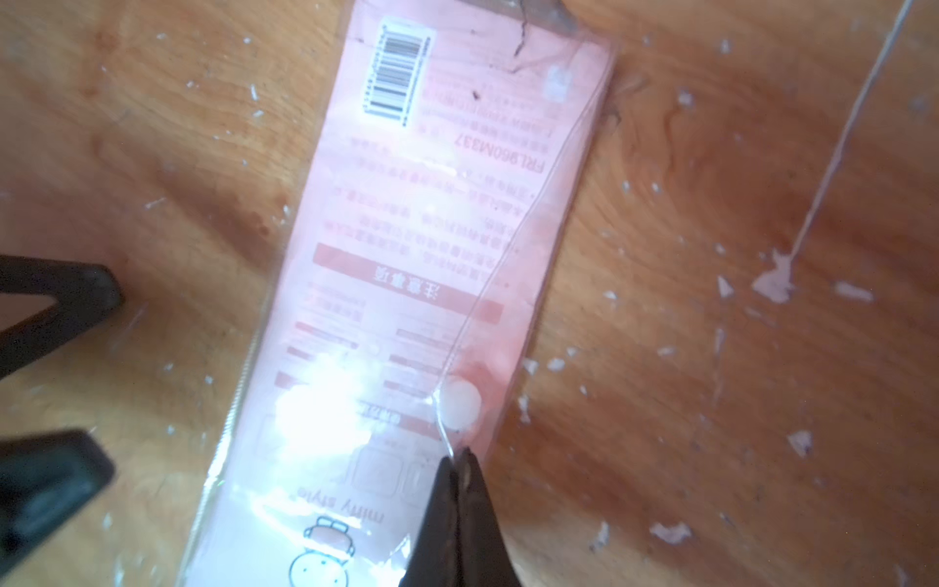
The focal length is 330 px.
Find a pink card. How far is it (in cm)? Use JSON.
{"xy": [448, 160], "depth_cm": 10.4}
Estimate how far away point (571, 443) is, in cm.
10.2
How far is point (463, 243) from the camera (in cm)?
10.4
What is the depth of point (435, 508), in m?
0.074
